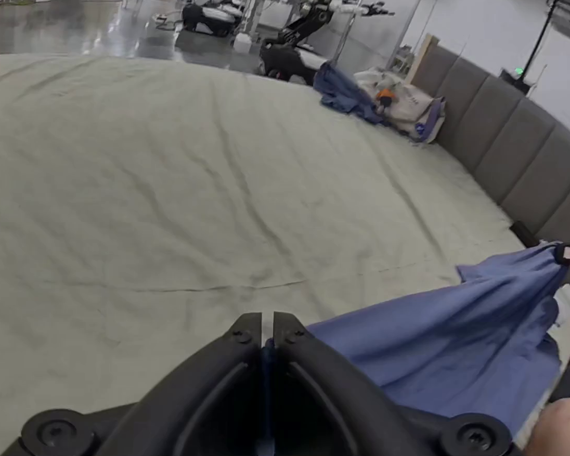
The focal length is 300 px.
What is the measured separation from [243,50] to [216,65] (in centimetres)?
83.9

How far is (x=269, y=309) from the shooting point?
312 mm

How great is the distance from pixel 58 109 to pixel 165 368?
1.666 ft

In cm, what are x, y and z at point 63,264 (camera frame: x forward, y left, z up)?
(25.0, 22.8, -4.5)

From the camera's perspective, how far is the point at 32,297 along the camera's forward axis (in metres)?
0.211

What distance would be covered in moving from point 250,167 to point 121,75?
0.455 m

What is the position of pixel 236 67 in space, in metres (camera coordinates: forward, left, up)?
(2.514, 0.458, 1.533)

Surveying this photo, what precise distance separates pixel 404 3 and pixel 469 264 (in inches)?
111.88

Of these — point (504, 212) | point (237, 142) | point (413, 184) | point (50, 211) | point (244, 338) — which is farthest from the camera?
point (504, 212)

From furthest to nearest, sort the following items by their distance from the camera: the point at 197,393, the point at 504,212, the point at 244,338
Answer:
the point at 504,212, the point at 244,338, the point at 197,393

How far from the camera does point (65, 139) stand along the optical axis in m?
0.372

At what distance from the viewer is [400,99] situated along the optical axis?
0.955 m

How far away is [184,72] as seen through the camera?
0.723m

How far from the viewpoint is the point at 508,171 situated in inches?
31.03

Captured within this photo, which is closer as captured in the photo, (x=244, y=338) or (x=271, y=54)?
(x=244, y=338)

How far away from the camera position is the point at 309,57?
7.653ft

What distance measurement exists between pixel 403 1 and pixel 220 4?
8.664 ft

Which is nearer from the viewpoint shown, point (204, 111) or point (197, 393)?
point (197, 393)

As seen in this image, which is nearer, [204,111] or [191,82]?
[204,111]

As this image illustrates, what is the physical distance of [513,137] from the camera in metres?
0.755

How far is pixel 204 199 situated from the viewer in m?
0.397

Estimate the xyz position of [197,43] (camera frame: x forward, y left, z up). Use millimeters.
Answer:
(2836, 992, 2099)

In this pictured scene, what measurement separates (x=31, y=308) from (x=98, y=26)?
4.028m
